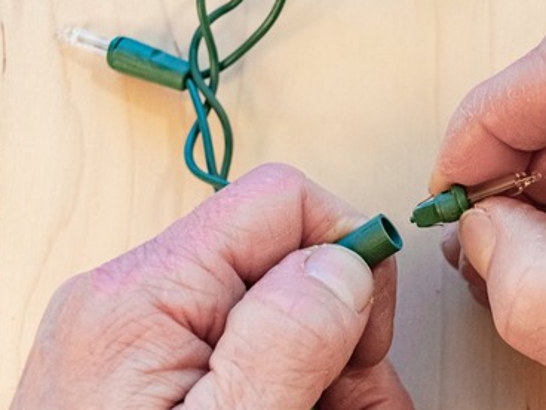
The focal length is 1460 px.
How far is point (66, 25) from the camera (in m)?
0.424
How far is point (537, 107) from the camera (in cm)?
35.2
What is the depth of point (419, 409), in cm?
40.0
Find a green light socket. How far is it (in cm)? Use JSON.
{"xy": [147, 63], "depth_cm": 40.9}
